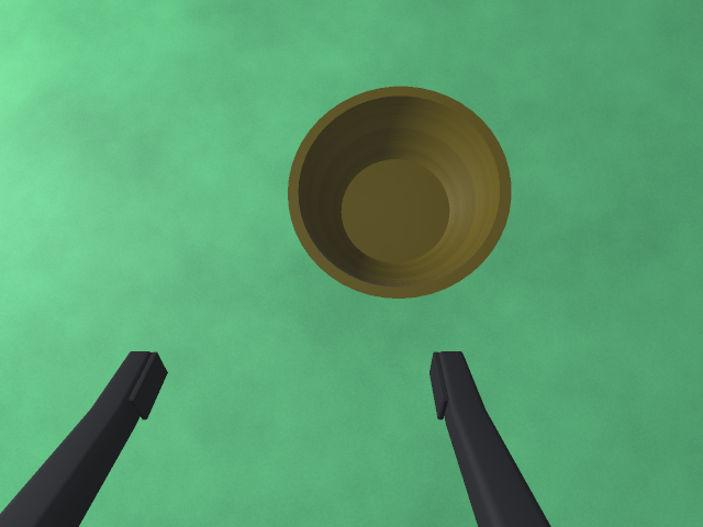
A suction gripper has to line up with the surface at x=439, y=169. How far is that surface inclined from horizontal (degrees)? 54°
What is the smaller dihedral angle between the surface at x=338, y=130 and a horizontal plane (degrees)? 72°
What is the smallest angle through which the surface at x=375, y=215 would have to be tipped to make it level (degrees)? 0°
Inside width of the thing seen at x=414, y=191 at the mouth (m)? 0.073 m
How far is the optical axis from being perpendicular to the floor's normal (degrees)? 79°
